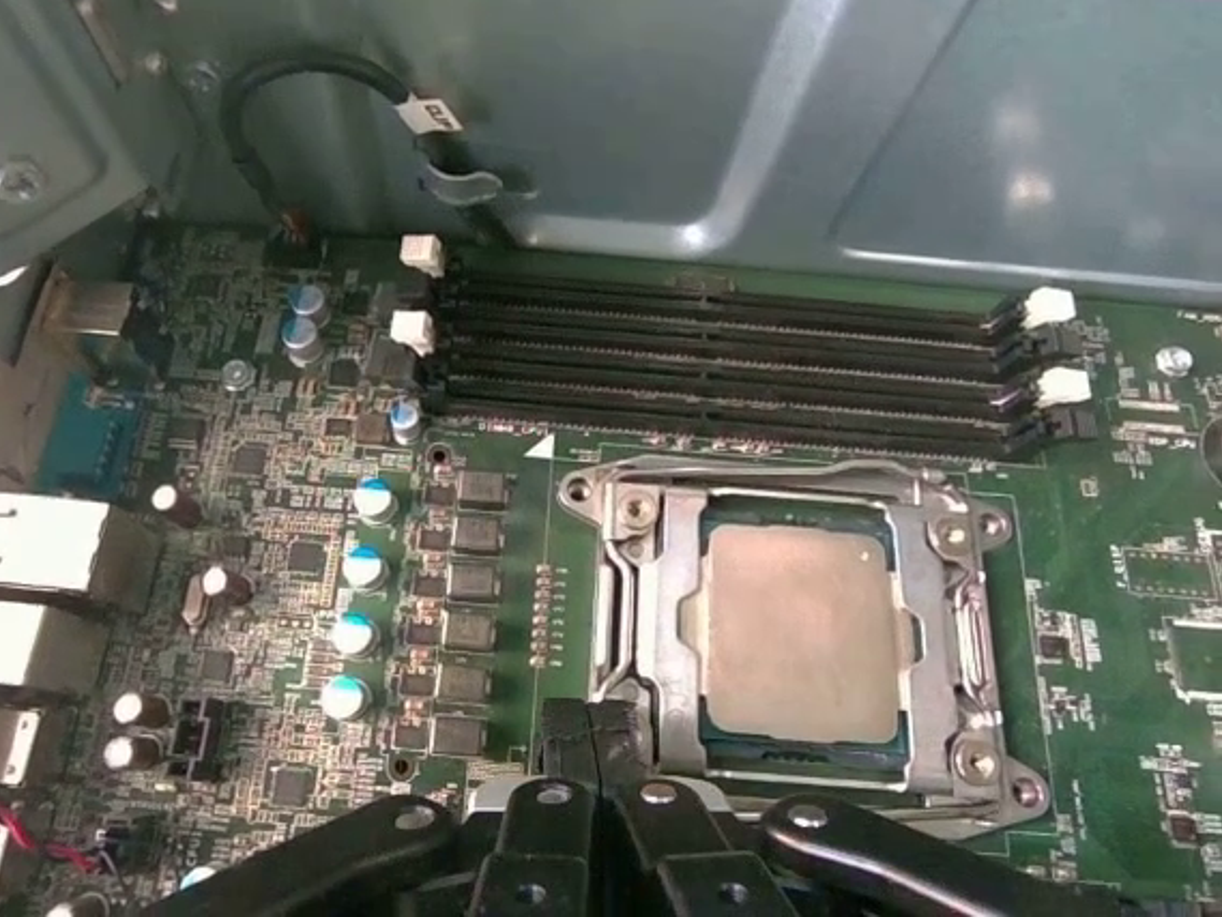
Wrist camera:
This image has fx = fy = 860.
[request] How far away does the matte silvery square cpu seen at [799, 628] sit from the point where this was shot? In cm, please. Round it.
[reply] ~17 cm
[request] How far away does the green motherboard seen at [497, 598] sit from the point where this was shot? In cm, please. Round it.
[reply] ~18 cm
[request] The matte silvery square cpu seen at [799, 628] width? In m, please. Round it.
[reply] ~0.04 m
